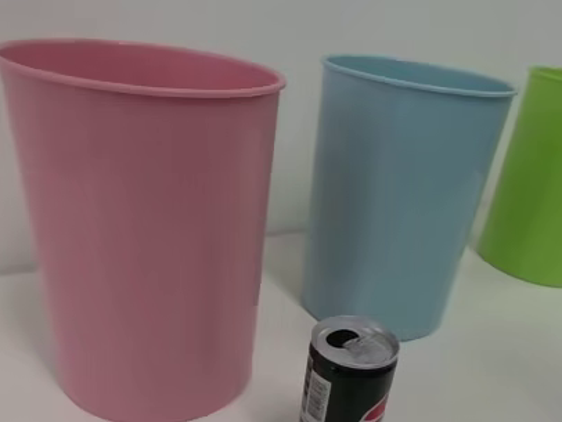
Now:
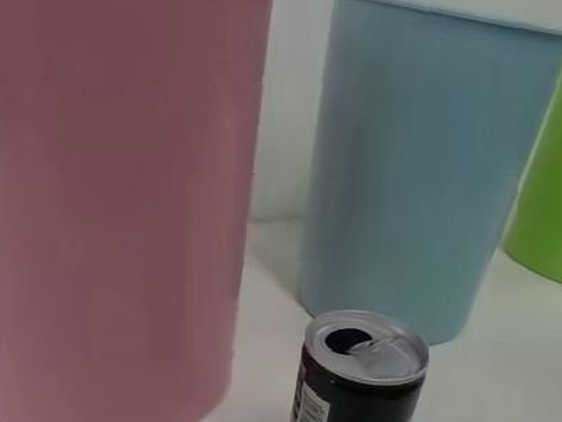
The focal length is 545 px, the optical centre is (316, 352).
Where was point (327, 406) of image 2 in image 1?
[329, 384]
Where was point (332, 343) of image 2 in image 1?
[331, 340]
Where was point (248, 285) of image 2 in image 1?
[260, 293]
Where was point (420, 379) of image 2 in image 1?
[393, 363]
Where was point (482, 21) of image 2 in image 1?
[439, 91]
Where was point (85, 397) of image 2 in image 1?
[149, 386]
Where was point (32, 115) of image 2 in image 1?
[124, 193]
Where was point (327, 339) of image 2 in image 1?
[327, 338]
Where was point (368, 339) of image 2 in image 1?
[356, 337]
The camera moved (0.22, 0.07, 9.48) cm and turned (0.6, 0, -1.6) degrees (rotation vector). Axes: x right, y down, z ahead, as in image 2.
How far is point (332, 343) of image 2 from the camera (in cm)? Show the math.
Same point in image 1: (331, 340)
Lens distortion: small
Corrected for the turn = (331, 340) rotated by (-0.6, 0, 1.6) degrees = (331, 346)
Shift in y = 346 − 343 = 3 px, too small to triangulate
Depth ≈ 22.4 cm
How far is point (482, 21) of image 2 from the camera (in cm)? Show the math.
Same point in image 1: (439, 91)
Lens distortion: small
Corrected for the turn = (439, 91) rotated by (-0.6, 0, 1.6) degrees = (446, 101)
Shift in y = 101 − 21 = 80 px
Pixels from centre = 101 − 352 = -251 px
Depth = (focal length × move down − pixels from centre × move ahead) / shift = (545 × 0.07 − (-251) × 9.48) / 80 = (38.15 − (-2379.48)) / 80 = 2417.63 / 80 = 30.2 cm
